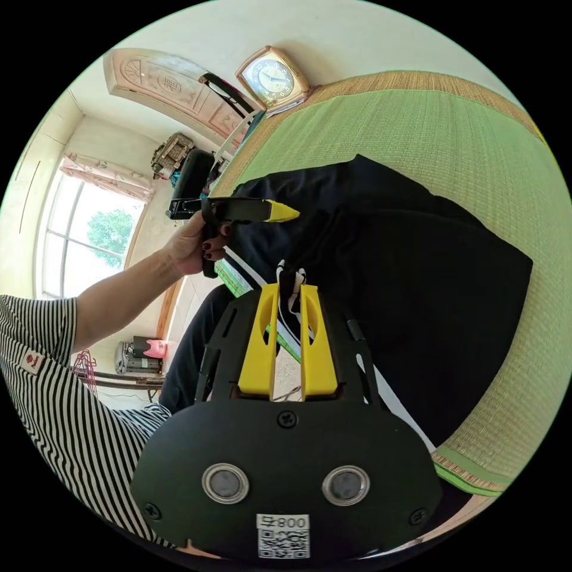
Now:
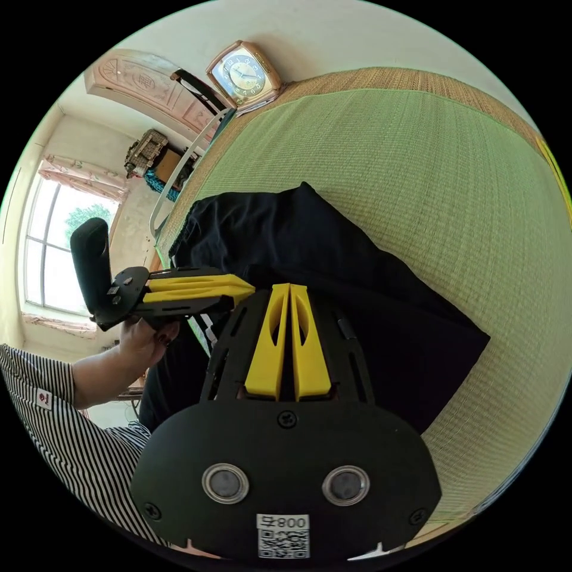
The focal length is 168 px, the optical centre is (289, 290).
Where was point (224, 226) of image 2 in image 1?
[280, 194]
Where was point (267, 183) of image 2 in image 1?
[317, 161]
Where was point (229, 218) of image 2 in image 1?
[285, 187]
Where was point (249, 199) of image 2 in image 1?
[303, 172]
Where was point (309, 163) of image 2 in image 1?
[355, 145]
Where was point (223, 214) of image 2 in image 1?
[277, 186]
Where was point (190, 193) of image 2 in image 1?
[227, 183]
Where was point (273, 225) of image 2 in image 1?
[333, 188]
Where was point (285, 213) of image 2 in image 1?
[343, 179]
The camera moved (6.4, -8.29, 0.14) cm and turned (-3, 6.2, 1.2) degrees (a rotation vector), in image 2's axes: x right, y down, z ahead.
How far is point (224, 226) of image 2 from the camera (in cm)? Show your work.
In image 1: (280, 194)
Lens distortion: too large to triangulate
Estimated depth ≈ 29.2 cm
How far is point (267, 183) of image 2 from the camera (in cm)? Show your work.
In image 1: (317, 161)
Lens distortion: too large to triangulate
Estimated depth ≈ 28.2 cm
